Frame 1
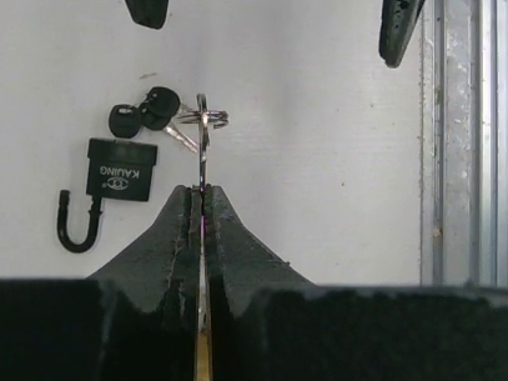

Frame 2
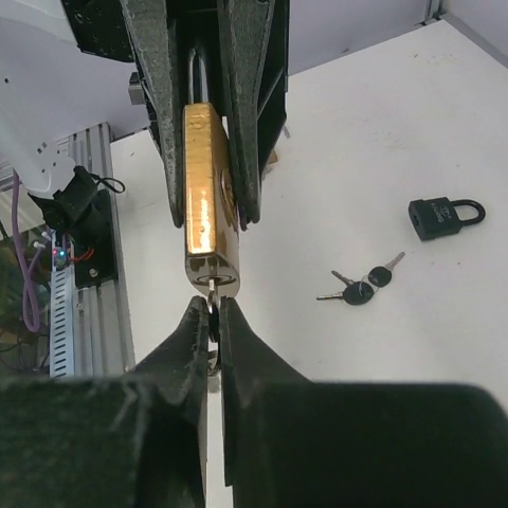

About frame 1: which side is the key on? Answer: Left.
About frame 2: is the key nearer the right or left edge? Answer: Right.
